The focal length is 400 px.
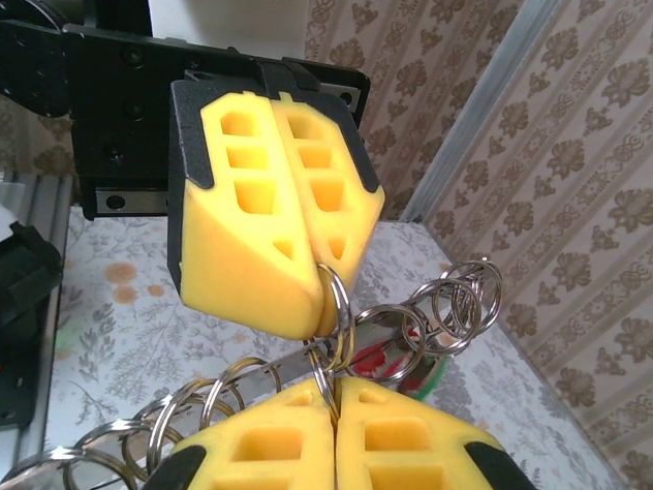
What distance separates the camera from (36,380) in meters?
0.412

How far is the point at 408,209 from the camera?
99.9 cm

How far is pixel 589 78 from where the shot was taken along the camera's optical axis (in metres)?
0.663

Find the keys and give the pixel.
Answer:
(411, 330)

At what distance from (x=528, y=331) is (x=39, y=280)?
2.503ft

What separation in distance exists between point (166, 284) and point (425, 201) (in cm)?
64.3

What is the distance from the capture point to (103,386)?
1.431 feet

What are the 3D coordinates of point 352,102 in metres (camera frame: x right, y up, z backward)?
(0.010, 0.056, -0.158)

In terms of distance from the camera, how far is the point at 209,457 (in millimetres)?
62

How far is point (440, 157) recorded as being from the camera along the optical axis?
911mm

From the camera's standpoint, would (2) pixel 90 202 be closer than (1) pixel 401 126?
Yes

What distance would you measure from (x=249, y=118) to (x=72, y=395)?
1.445ft

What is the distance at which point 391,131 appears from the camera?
0.827 m

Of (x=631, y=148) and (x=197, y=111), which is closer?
(x=197, y=111)

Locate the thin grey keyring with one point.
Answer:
(346, 312)

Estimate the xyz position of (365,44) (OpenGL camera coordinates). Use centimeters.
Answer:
(6.6, 33.9, -67.9)

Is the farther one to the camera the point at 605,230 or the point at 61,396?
the point at 605,230

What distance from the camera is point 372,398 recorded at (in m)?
0.080

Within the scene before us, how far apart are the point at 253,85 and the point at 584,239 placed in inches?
28.16
